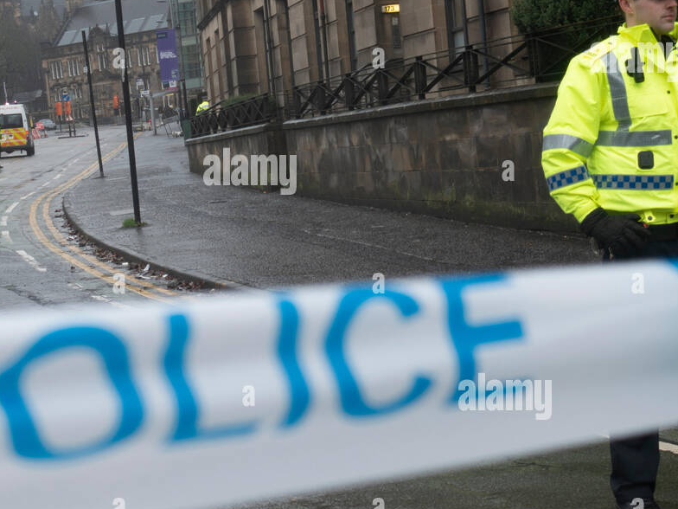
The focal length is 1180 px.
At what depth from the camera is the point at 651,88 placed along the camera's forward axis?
5.01m

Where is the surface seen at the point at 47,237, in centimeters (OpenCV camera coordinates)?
(-485, -28, 1941)

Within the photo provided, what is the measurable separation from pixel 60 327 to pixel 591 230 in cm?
231

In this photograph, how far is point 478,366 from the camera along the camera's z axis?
5.85m

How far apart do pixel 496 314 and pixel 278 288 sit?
234 inches

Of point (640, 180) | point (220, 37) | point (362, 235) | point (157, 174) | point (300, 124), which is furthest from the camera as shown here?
point (220, 37)

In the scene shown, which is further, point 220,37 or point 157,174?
point 220,37

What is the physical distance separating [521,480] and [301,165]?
685 inches

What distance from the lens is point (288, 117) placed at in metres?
25.9

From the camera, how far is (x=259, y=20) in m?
39.4

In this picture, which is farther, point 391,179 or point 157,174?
point 157,174

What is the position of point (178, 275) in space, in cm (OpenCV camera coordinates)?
(-183, 24, 1341)

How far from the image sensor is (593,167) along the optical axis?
5.11 meters

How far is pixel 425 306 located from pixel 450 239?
875 centimetres

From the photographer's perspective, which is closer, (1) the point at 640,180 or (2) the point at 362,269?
(1) the point at 640,180

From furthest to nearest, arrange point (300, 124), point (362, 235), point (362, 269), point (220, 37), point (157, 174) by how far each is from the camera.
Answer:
point (220, 37) → point (157, 174) → point (300, 124) → point (362, 235) → point (362, 269)

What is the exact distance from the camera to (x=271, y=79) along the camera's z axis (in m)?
35.3

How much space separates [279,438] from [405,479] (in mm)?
629

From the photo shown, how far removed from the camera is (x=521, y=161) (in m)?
14.6

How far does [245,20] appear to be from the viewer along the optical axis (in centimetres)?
4073

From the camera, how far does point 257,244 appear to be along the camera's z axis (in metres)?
15.7

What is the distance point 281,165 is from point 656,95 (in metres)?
18.9

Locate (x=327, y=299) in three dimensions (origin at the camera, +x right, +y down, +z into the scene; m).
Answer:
(-0.06, 0.22, 5.76)
